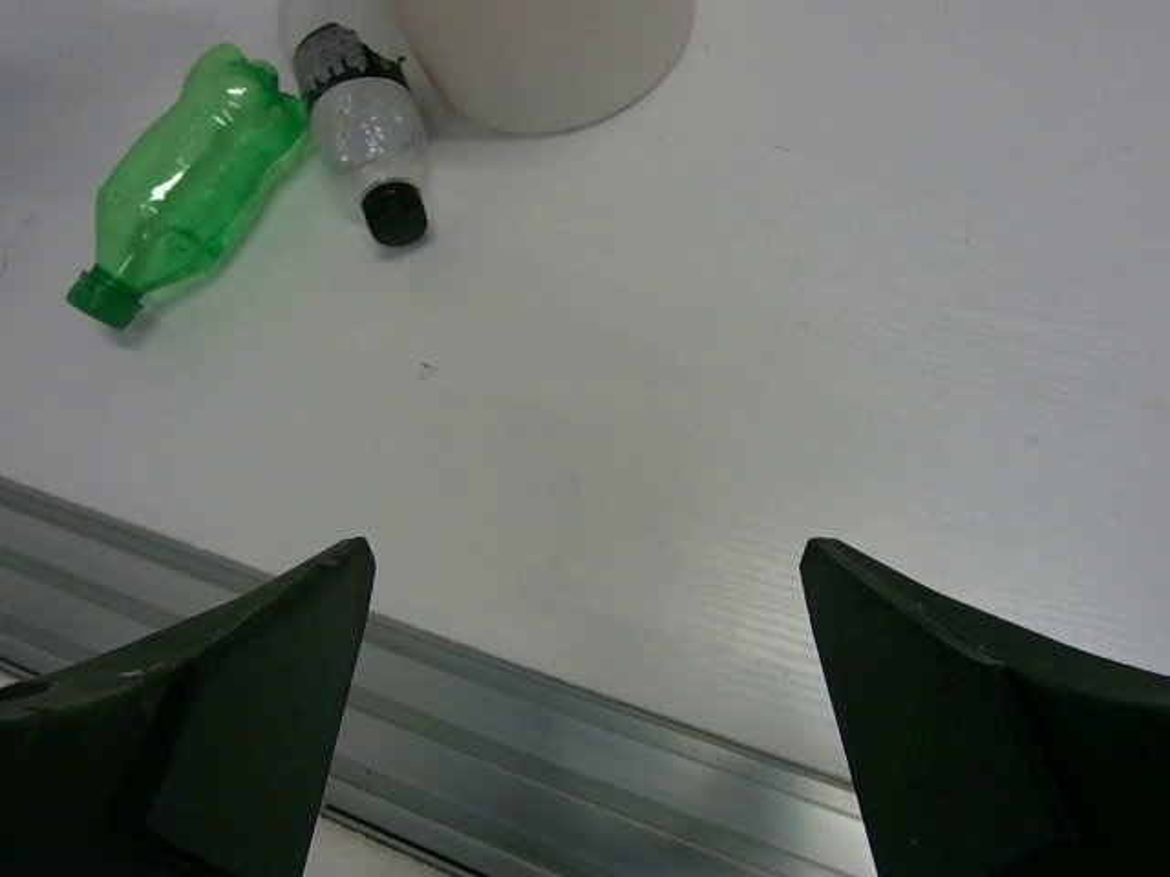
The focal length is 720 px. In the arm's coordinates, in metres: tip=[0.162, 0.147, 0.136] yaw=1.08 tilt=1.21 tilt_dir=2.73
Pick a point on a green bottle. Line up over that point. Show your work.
Green bottle: at (185, 196)
Going straight down, the gripper lands at: (666, 630)
Gap right in the image ≈ -0.233 m
Gap up in the image ≈ 0.220 m
Image right, in the arm's axes = (cos(yaw), sin(yaw)) = (cos(1.08), sin(1.08)) = (0.471, 0.882)
Image up, in the arm's axes = (-sin(yaw), cos(yaw)) = (-0.882, 0.471)
Move = gap right · image right + gap up · image up = -0.233 · (0.471, 0.882) + 0.220 · (-0.882, 0.471) = (-0.304, -0.102) m
Goal = tip + move = (0.162, 0.147) + (-0.304, -0.102) = (-0.142, 0.045) m
Length of the move = √((-0.304)² + (-0.102)²) = 0.321 m
Already lined up (within 0.02 m)? 0.321 ≥ 0.02, so no
